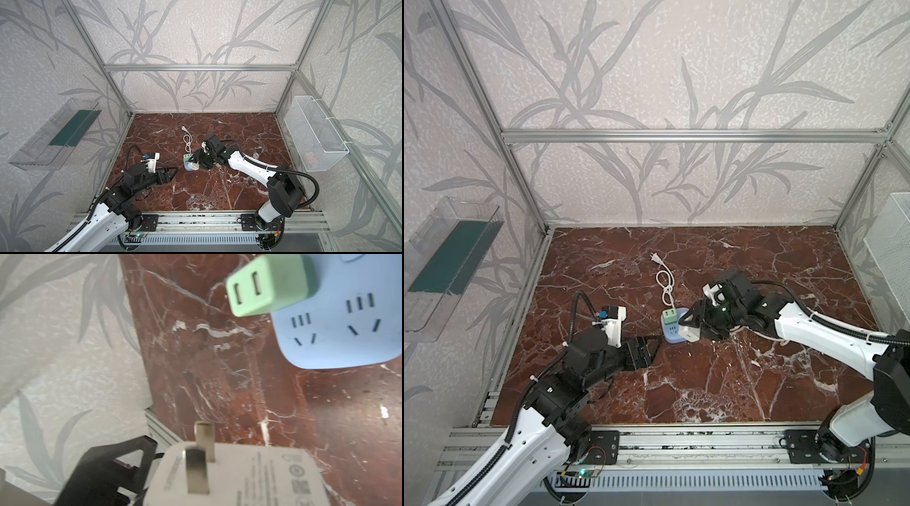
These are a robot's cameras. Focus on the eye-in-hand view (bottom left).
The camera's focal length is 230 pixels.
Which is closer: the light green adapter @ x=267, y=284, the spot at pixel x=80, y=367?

the light green adapter @ x=267, y=284

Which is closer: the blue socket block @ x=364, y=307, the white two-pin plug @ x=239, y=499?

the white two-pin plug

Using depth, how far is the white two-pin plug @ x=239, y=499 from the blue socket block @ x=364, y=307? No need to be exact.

about 13 cm

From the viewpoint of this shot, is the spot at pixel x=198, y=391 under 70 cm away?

yep

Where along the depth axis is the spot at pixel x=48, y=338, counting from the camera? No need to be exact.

about 56 cm

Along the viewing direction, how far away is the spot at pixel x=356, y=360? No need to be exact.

about 14 cm

